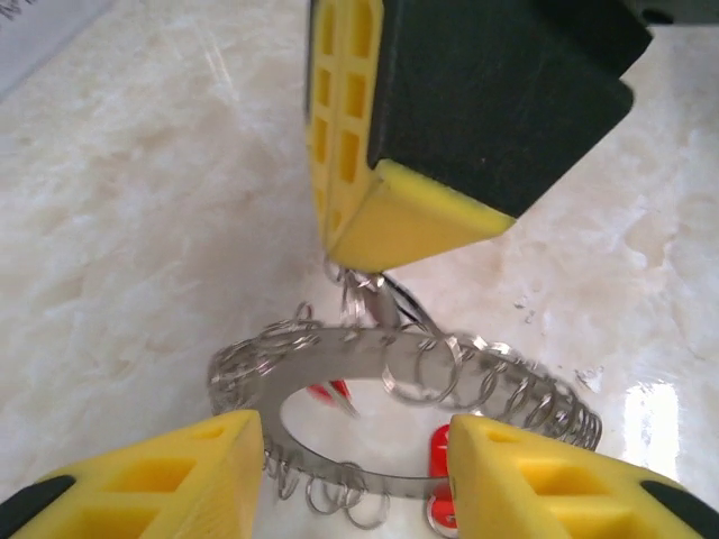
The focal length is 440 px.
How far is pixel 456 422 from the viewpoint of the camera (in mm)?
88

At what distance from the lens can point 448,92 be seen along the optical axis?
0.240 feet

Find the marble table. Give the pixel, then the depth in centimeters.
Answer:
[124,225], 35.1 centimeters

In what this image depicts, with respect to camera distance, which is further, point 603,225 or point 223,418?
point 603,225

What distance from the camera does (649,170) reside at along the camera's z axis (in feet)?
1.04

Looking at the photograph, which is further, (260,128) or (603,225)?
(260,128)

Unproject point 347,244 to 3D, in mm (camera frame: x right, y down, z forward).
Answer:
(-1, -6, 99)

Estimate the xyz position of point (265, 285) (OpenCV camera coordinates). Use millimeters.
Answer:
(-59, 9, 303)

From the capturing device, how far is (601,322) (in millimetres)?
259

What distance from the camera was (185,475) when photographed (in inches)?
2.79

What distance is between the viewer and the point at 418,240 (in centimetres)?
9.5

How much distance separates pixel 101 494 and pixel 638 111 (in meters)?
0.42

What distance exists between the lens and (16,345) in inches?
11.81

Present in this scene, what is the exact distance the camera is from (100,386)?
276mm

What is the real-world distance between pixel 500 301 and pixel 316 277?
12.0cm

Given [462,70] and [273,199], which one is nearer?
[462,70]

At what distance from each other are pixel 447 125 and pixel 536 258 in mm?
237

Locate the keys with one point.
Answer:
(440, 450)

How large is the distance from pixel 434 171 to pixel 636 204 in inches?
11.35
